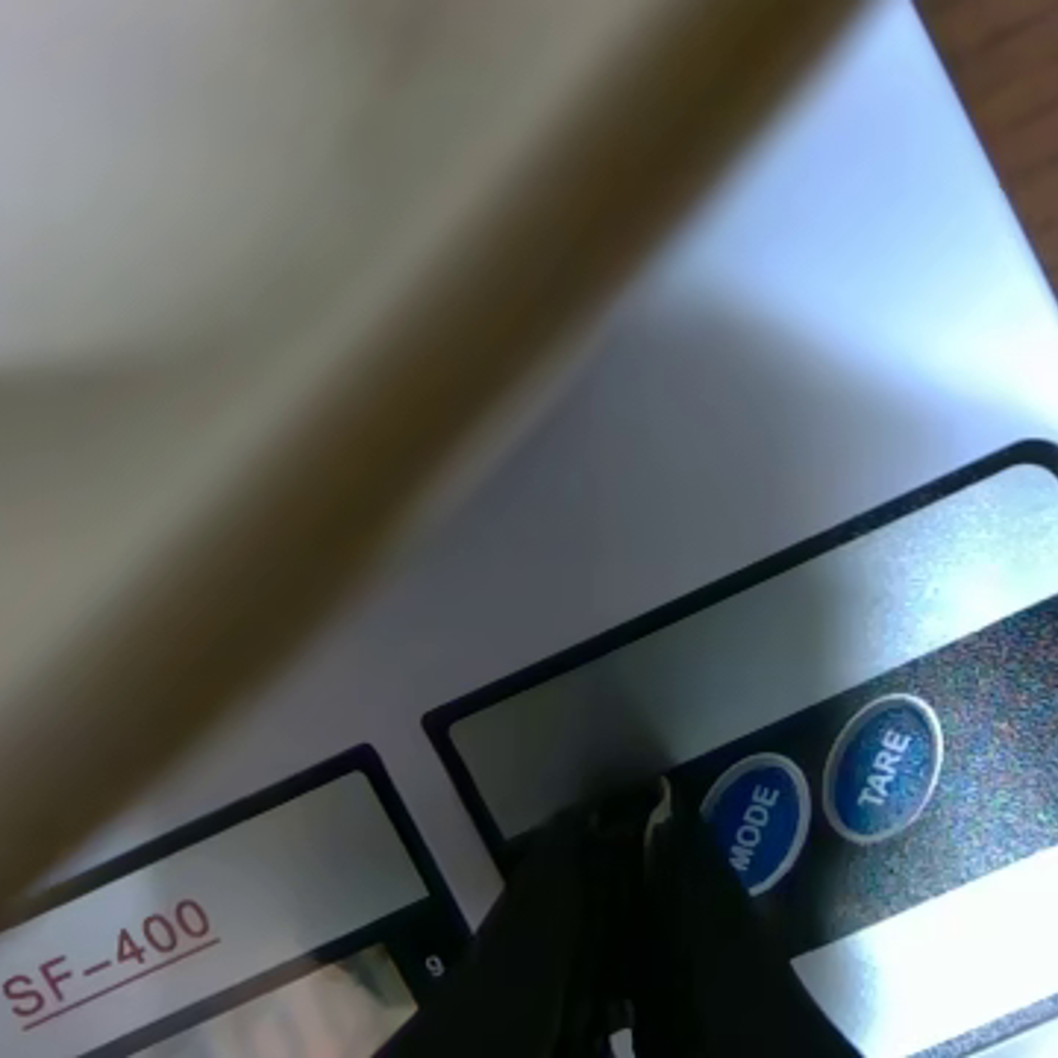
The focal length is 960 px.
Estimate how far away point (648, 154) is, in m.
0.094
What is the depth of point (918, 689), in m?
0.094
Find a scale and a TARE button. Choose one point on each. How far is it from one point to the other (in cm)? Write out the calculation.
Scale: pixel (794, 589), depth ≈ 9.3 cm
TARE button: pixel (889, 750), depth ≈ 9.4 cm
Difference across the image ≈ 1.9 cm
Depth difference = 9.4 − 9.3 = 0.1 cm
Straight-line distance = √(difference across the image² + depth difference²) = √(1.9² + 0.1²) = 1.9 cm
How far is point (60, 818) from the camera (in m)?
0.094
